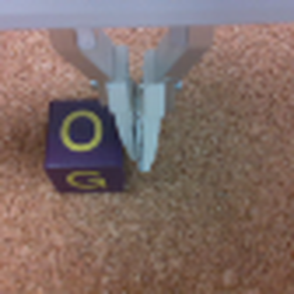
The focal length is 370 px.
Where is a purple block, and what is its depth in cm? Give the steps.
Position in the image: (85, 152)
Endpoints: (47, 145), (120, 145)
Apparent span = 120 - 47 = 73 px
True span ~ 3.1 cm
Distance = focal length * true span / apparent span = 370 * 3.1 / 73 = 15.7 cm
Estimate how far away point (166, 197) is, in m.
0.192
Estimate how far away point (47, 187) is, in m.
0.194
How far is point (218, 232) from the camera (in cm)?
18.5
